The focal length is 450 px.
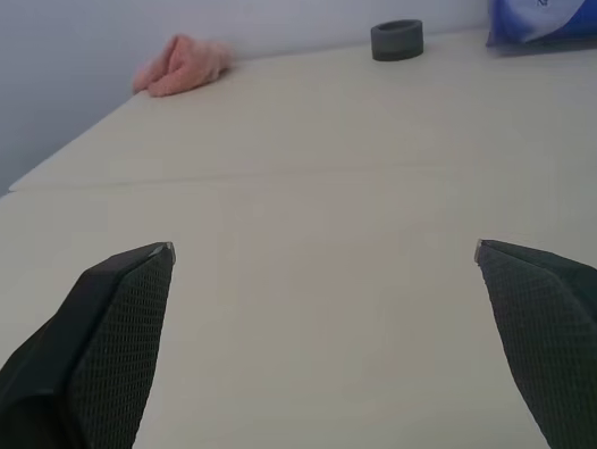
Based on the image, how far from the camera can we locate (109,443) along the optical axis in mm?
67

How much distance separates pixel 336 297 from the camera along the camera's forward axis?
0.690 feet

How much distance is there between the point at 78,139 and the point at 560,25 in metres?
0.536

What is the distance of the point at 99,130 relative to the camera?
21.00 inches

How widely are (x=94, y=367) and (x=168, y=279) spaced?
0.125 ft

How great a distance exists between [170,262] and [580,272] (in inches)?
3.17

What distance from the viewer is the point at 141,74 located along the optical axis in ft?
2.087

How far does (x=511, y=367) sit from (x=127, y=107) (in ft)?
1.975

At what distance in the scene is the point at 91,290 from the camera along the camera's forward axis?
0.071m

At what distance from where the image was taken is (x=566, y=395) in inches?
2.82

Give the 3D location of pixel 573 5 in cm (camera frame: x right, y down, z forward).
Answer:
(26.7, -21.3, 42.9)

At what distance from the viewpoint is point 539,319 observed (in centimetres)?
7.8

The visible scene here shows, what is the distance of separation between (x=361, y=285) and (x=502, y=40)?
0.385 meters

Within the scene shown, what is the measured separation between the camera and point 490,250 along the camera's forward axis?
9.8cm

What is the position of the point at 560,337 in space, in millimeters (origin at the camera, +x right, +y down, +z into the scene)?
(42, 18, 73)

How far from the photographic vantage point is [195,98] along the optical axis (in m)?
0.557

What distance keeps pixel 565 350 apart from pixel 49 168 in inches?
19.59

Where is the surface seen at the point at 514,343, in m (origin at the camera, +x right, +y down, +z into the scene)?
(0.042, 0.023, 0.088)
